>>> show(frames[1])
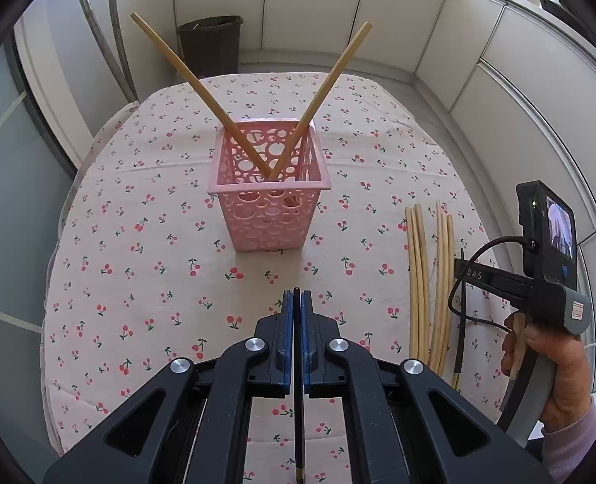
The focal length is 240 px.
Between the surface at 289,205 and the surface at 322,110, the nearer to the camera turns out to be the surface at 289,205.
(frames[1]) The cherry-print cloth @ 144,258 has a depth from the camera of 0.21 m.
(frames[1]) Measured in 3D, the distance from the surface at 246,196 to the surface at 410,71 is 1.35 m.
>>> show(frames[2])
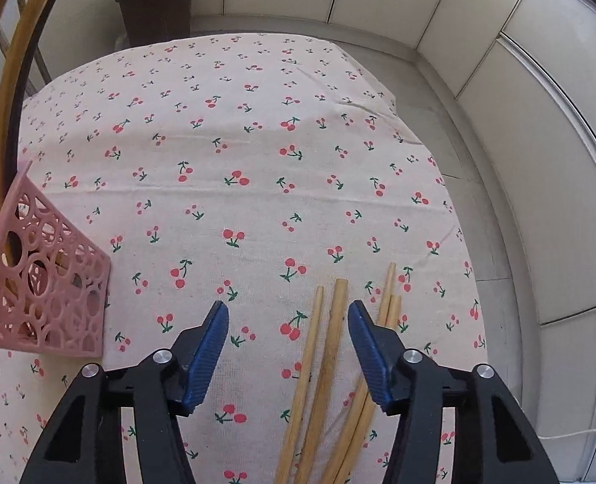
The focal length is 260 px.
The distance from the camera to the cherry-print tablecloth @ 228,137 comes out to 0.19 m.
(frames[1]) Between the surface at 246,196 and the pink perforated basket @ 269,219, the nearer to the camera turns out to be the surface at 246,196.
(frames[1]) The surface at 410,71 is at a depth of 0.94 m.
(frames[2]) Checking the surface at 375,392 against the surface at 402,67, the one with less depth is the surface at 375,392.
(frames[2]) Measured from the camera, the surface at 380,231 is 0.18 m away.
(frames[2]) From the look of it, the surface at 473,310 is 0.17 m from the camera.
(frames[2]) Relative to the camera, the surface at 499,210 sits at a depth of 0.57 m.
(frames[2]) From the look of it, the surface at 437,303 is 0.17 m from the camera.
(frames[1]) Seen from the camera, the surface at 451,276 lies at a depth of 0.24 m.
